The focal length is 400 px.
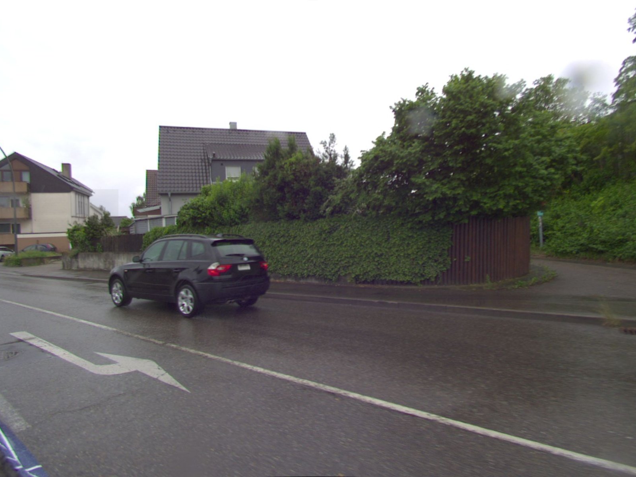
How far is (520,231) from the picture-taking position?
420 inches

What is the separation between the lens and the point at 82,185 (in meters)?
55.2

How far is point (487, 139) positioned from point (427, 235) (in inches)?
105

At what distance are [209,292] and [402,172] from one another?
606cm

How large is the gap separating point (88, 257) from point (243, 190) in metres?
11.4

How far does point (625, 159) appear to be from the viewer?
16.4m

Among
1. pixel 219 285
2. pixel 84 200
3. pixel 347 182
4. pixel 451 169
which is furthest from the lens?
pixel 84 200

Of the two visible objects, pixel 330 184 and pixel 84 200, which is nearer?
pixel 330 184

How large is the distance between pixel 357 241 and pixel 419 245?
1.70 meters

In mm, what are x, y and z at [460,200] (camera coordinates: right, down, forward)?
(3442, -886, 9558)

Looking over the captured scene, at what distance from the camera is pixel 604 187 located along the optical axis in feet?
52.3

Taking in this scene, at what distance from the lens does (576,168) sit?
9883mm

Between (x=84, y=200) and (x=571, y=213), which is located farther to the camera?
(x=84, y=200)

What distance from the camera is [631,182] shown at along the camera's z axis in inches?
597

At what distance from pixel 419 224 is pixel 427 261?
0.96m

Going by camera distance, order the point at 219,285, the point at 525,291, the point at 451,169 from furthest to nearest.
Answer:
the point at 451,169 > the point at 525,291 > the point at 219,285

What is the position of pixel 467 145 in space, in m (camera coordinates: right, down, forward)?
(3.81, -2.31, 10.13)

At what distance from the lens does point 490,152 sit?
9.48 meters

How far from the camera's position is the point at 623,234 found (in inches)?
515

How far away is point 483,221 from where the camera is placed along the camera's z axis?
10184 mm

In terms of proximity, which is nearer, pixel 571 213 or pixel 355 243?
pixel 355 243

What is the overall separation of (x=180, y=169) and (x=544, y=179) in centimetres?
1992

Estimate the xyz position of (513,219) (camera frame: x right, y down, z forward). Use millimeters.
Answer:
(5162, -496, 10481)
